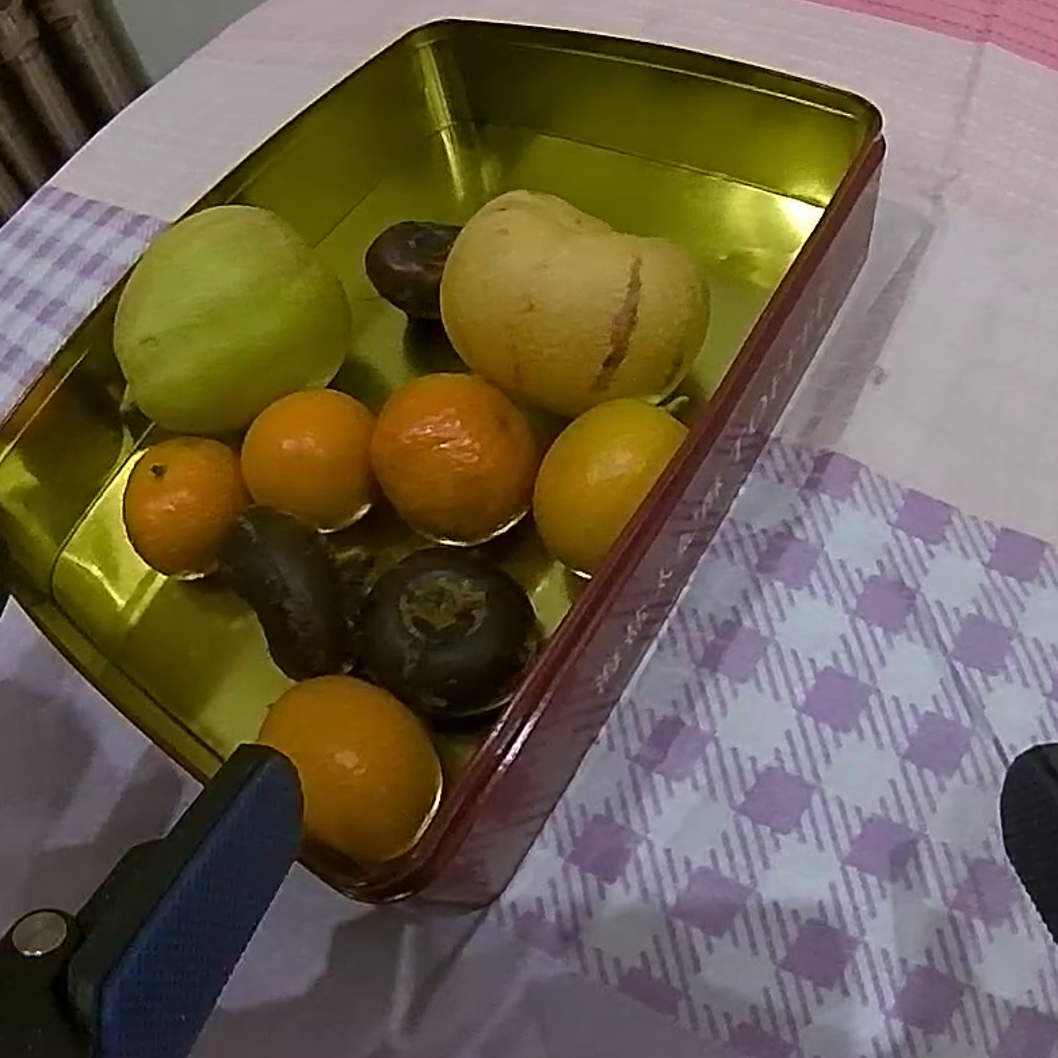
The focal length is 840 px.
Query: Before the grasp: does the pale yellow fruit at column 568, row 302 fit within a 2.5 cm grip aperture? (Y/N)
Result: N
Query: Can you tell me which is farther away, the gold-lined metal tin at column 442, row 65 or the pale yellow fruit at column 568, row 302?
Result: The gold-lined metal tin is further away.
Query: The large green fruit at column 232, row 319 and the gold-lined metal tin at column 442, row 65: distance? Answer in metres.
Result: Roughly 0.151 m in a straight line.
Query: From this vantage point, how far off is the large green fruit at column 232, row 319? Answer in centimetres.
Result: That's 18.3 cm.
